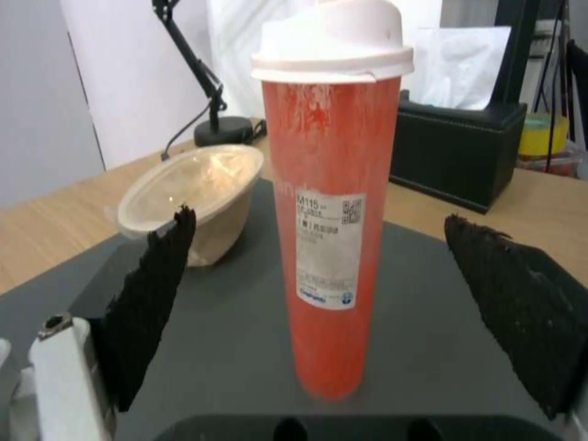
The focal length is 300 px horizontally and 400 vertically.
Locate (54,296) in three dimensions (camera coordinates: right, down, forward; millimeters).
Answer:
(-272, 64, 332)

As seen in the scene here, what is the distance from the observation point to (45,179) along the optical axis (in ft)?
2.877

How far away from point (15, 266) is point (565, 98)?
251.0 cm

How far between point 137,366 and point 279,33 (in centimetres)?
12.0

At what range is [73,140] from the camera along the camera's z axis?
904mm

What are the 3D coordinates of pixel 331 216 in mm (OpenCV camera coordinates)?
(19, -2, 160)

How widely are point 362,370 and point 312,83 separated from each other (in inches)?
6.67

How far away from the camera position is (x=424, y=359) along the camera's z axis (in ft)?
0.818

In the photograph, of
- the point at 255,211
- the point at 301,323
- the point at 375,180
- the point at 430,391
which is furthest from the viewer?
the point at 255,211

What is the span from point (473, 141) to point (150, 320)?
1.425ft

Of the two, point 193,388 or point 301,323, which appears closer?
point 301,323

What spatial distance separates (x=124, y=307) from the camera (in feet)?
0.250

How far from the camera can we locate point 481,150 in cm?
39.7

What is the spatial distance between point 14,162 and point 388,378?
1.056m

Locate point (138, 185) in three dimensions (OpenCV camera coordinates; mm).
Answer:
(-189, -32, 358)

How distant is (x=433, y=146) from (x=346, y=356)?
32.5 centimetres

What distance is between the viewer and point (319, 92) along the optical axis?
0.443 ft

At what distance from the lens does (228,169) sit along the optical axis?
441 millimetres

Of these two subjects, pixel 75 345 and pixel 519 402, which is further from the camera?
pixel 519 402

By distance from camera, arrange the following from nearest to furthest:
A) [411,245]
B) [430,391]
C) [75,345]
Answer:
[75,345] → [430,391] → [411,245]

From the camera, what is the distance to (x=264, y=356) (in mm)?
260

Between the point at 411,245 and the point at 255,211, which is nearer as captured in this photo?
the point at 411,245

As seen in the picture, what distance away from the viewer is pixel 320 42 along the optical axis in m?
0.134
